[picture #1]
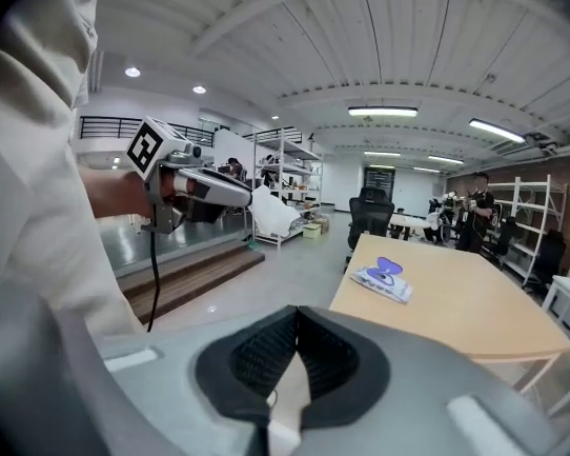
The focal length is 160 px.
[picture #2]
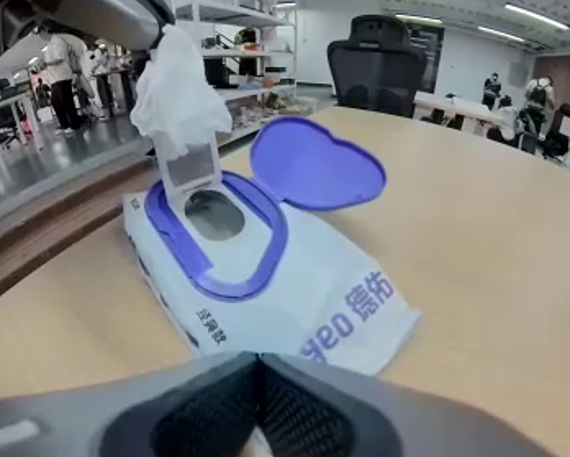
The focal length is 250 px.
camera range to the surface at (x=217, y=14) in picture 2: 1.96 m
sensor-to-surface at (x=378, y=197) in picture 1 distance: 1.57 m
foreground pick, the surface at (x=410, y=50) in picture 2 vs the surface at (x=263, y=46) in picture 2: The surface at (x=410, y=50) in picture 2
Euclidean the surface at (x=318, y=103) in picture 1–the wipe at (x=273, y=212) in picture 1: 3.91 m
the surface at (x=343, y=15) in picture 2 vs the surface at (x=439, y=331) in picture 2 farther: The surface at (x=343, y=15) in picture 2
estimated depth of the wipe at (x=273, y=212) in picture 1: 0.21 m
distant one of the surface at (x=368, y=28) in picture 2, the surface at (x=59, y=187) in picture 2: The surface at (x=59, y=187) in picture 2
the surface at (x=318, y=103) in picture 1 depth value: 2.91 m
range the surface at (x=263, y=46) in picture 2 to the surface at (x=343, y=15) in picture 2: 3.27 m
